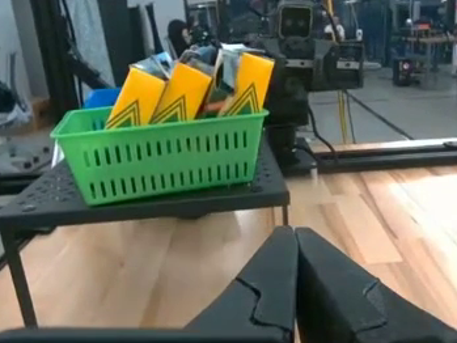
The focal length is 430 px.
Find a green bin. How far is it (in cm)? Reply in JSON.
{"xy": [180, 156], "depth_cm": 30.5}
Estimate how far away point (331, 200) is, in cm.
64.0
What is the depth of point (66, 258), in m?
0.52
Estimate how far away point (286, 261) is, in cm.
8.3
